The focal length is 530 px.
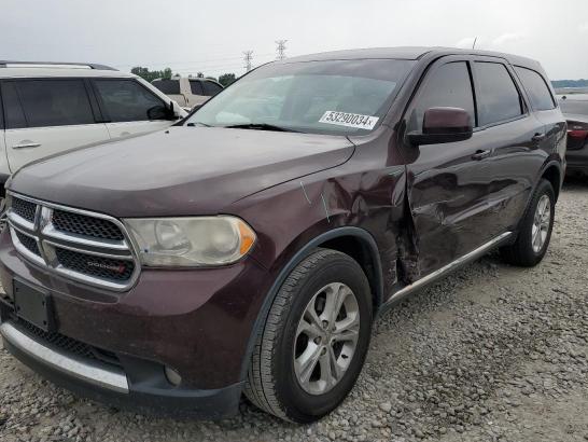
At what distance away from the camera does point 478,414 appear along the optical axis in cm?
258

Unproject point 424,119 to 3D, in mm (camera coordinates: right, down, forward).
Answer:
(681, -529, 2805)

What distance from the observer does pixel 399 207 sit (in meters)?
2.75

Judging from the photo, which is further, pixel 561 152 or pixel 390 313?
pixel 561 152

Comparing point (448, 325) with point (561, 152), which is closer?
point (448, 325)

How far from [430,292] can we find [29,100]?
4.29 meters

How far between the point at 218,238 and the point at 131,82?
4892 mm

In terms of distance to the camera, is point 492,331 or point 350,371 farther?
point 492,331

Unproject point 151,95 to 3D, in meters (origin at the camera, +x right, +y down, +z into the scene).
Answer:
(-1.72, -1.51, 6.37)

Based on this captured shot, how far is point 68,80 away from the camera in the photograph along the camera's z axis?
5.66m

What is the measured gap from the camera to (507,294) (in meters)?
4.12

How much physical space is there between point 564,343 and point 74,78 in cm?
524

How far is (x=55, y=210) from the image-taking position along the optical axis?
7.08 feet

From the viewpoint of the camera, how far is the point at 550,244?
219 inches

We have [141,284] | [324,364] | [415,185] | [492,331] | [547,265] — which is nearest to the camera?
[141,284]

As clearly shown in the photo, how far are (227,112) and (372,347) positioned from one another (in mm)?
1746

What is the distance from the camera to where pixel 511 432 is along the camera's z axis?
2.44 metres

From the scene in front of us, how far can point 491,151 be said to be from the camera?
141 inches

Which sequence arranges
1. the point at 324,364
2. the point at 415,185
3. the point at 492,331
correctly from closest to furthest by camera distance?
the point at 324,364, the point at 415,185, the point at 492,331

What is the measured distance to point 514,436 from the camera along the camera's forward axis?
2419mm

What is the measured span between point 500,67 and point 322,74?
1.63 meters

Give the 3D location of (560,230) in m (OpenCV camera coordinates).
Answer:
(3.05, 0.11, 6.19)

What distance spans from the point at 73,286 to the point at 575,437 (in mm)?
2288
